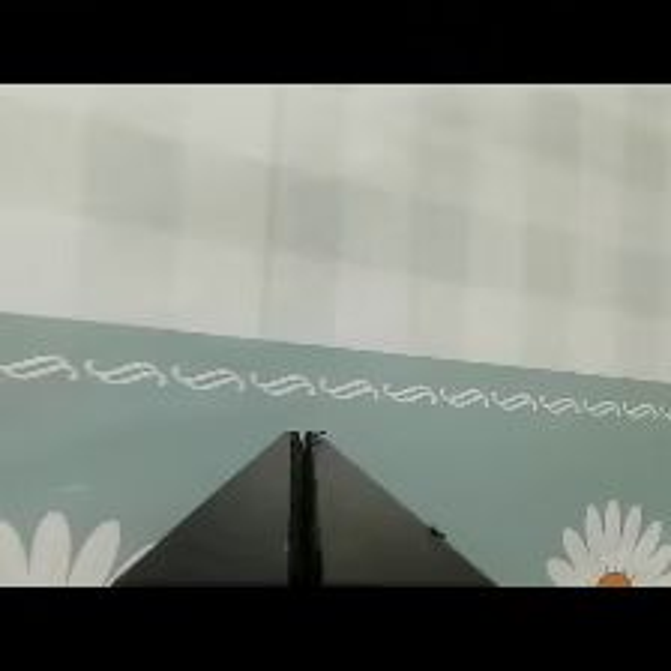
Work out how far point 396,247 is from the camera's viewpoint. Answer: 13.6 in
From the camera, how far is point 639,504? Answer: 16.9 in
Along the viewing direction, how far away is point 232,277? Answer: 11.9 in
Which is farther from the spot the photo was taken from, point 510,313 or point 139,160? Answer: Point 510,313
Depth-wise, point 561,175 or point 100,435: which comes first? Answer: Point 100,435
